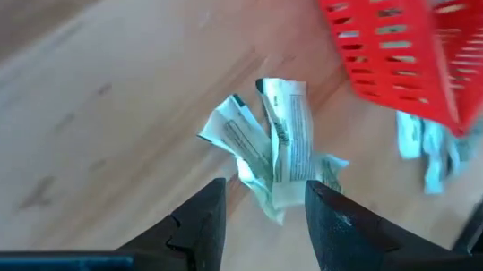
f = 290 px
- three-part fingertip move to the bright red low-walled plastic basket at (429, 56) (inches; use signs: + is right and up and forward): [2.5, 1.9, 0.9]
